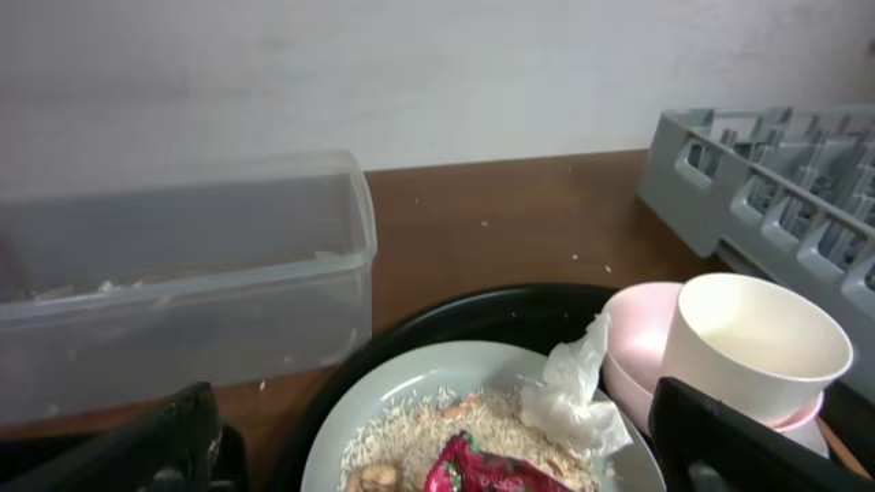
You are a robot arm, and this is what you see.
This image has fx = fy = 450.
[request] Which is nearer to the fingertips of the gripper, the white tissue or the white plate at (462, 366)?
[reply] The white tissue is the closer one.
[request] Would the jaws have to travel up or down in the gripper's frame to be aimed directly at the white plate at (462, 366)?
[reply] The gripper should go down.
